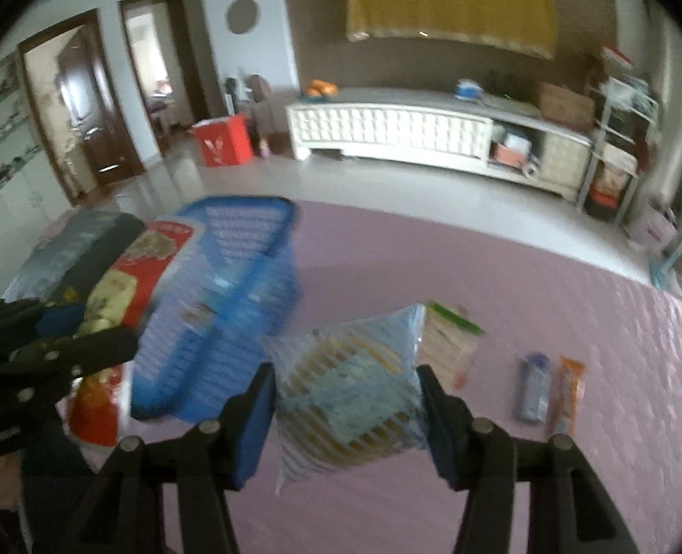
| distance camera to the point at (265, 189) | 1540 millimetres. |
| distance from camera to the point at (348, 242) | 459 millimetres. |
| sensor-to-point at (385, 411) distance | 92 millimetres. |
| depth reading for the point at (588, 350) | 273 millimetres. |
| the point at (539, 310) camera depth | 329 millimetres. |
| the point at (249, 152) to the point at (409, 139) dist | 1119 millimetres. |
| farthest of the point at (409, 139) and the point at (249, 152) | The point at (249, 152). |
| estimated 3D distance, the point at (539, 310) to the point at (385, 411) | 350 millimetres. |
